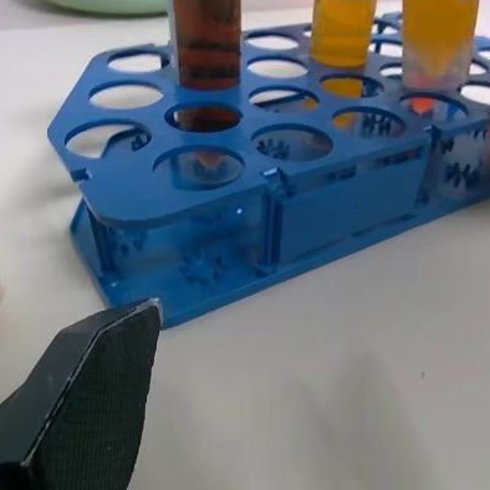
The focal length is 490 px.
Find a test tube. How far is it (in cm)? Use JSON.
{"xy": [439, 0], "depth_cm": 19.4}
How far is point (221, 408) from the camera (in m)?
0.139
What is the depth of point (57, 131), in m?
0.166
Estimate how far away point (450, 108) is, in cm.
20.8
